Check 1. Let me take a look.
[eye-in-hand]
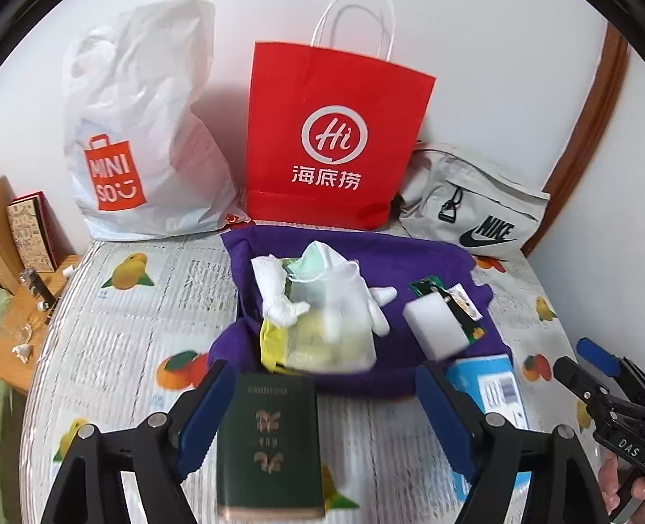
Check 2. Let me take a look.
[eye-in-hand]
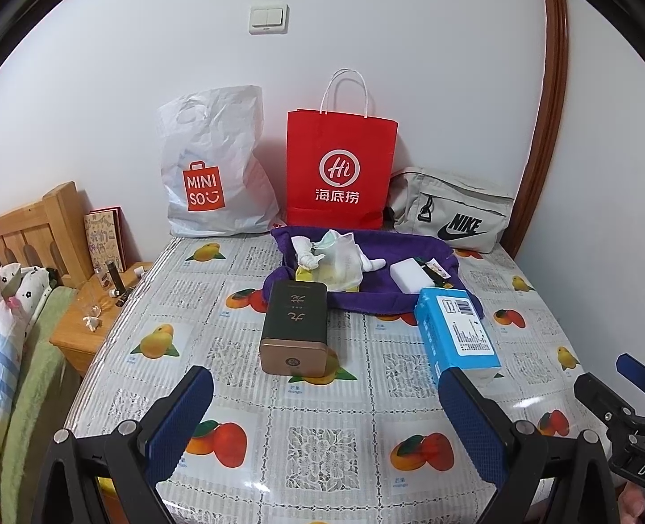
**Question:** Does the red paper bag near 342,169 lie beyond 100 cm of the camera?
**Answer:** no

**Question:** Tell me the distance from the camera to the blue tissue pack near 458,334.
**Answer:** 33.3 cm

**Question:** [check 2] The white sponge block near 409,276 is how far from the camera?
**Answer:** 46.9 cm

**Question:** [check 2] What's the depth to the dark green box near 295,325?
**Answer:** 32.4 cm

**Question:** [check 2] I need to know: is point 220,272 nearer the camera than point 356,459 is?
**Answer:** no

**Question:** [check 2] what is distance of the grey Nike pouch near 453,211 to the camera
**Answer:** 59.7 cm

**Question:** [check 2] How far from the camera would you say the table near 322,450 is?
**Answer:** 25.0 cm

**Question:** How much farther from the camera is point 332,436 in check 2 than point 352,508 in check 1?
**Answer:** 9.0 cm

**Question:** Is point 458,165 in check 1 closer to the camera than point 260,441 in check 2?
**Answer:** no

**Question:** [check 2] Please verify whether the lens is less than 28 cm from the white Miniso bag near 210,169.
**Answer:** no

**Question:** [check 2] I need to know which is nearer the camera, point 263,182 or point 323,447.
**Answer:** point 323,447

